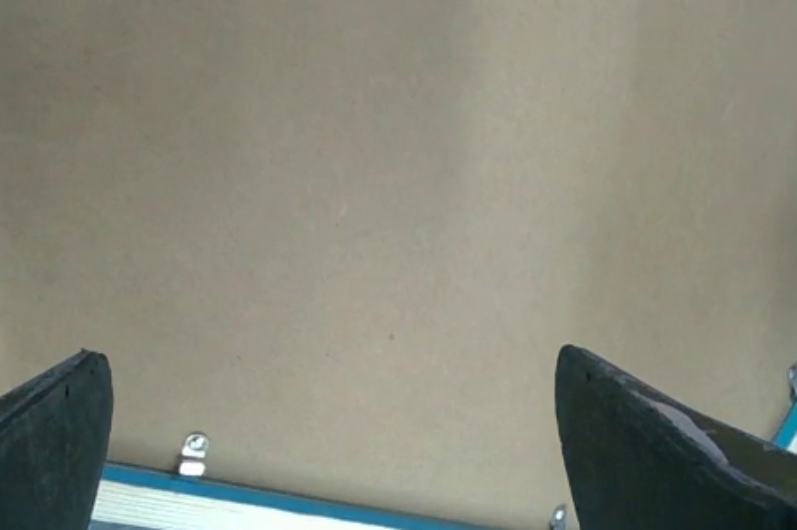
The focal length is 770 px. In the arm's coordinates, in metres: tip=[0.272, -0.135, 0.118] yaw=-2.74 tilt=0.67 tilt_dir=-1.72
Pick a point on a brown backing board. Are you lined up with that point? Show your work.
Brown backing board: at (382, 117)
Where the gripper would land, going straight down: (202, 227)
Error right in the picture ≈ 0.063 m
Error up in the picture ≈ 0.032 m
Picture right, in the arm's axes = (cos(yaw), sin(yaw)) = (cos(-2.74), sin(-2.74)) = (-0.920, -0.391)
Picture up, in the arm's axes = (-sin(yaw), cos(yaw)) = (0.391, -0.920)
Move = error right · picture right + error up · picture up = 0.063 · (-0.920, -0.391) + 0.032 · (0.391, -0.920) = (-0.045, -0.054) m
Goal = tip + move = (0.272, -0.135) + (-0.045, -0.054) = (0.227, -0.189) m
Length of the move = √((-0.045)² + (-0.054)²) = 0.070 m
Lined up (within 0.02 m)? 0.070 ≥ 0.02, so no
